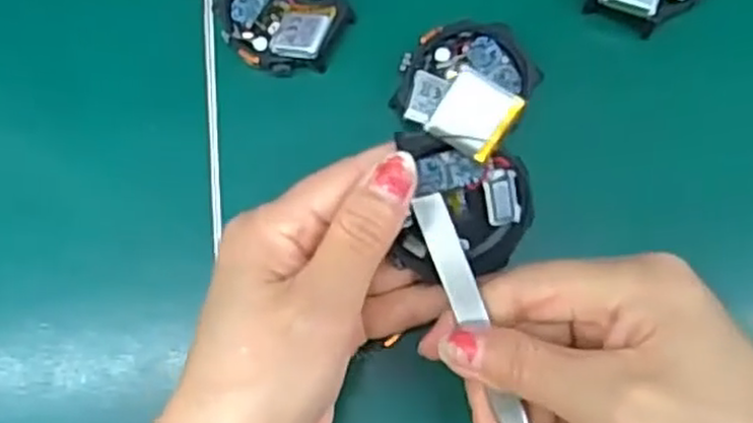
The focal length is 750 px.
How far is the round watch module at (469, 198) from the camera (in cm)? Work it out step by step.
Edge pixels: (430, 136), (430, 281)
Real size ≈ 4.7 cm
Apparent size = 281 - 136 = 145 px
Distance = focal length * real size / apparent size = 750 * 4.7 / 145 = 24.3 cm
